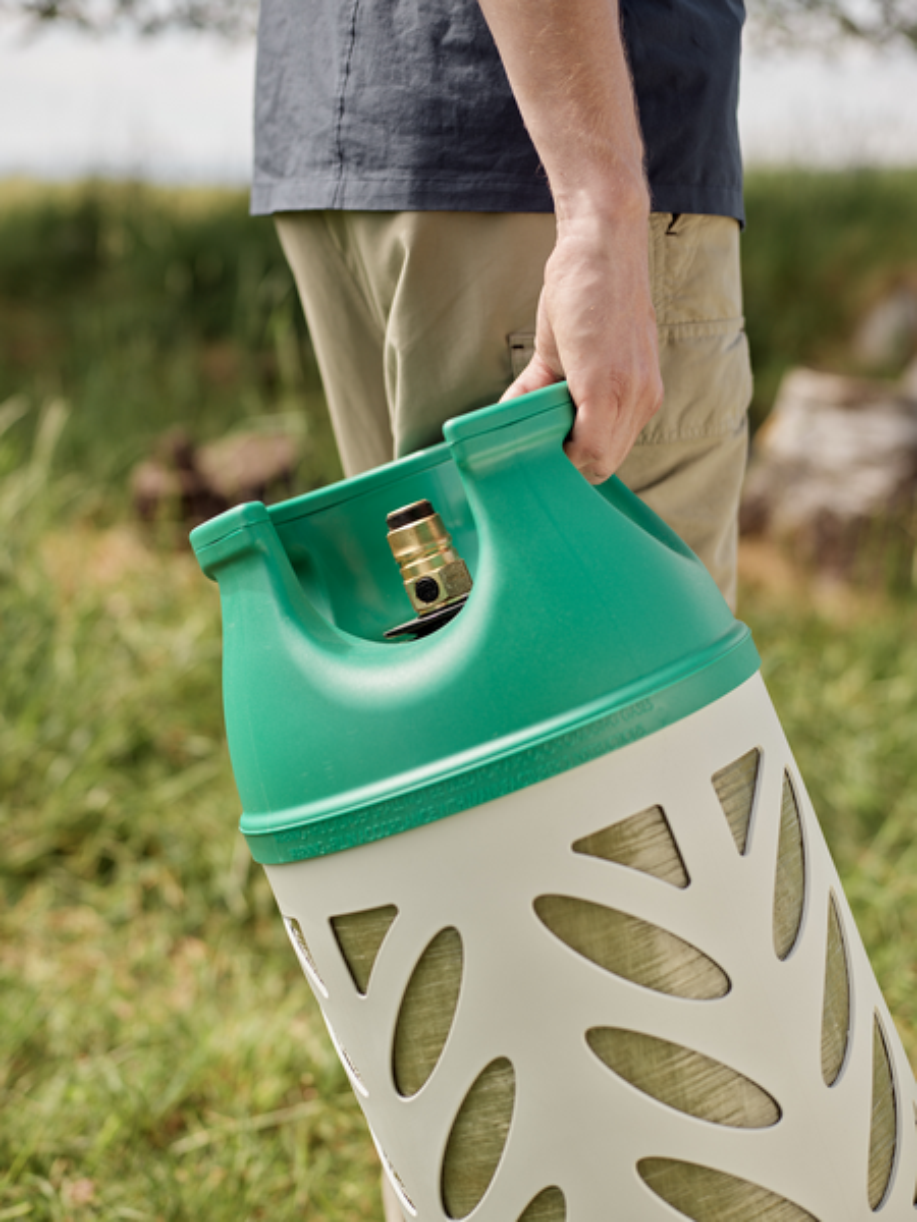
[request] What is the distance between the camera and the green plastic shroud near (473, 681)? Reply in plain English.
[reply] The green plastic shroud near (473, 681) sits 33.3in from the camera.
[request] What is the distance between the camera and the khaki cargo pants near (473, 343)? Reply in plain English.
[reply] The khaki cargo pants near (473, 343) sits 39.2in from the camera.
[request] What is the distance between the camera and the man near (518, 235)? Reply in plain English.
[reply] The man near (518, 235) sits 38.5in from the camera.
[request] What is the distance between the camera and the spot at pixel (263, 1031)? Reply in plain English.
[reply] The spot at pixel (263, 1031) sits 57.5in from the camera.
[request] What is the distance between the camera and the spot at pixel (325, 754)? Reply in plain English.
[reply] The spot at pixel (325, 754) sits 34.1in from the camera.
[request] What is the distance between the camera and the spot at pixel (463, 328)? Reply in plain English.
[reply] The spot at pixel (463, 328) sits 39.2in from the camera.
